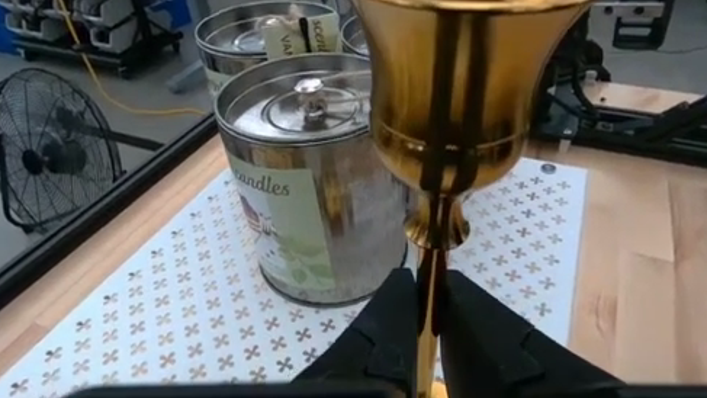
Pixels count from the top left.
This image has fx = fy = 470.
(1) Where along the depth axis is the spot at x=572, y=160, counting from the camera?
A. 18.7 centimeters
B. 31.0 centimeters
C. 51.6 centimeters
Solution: C
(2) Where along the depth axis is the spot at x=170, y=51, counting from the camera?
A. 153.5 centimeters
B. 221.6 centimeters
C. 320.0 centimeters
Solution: C
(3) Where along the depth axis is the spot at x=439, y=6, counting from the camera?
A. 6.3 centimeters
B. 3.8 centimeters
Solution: A
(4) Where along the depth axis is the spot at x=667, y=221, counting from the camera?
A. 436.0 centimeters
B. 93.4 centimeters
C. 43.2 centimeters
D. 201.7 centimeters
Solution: C
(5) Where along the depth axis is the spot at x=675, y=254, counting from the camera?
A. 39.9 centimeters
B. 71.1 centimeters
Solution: A
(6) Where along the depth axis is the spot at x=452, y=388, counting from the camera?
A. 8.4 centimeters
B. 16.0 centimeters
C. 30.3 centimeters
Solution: A
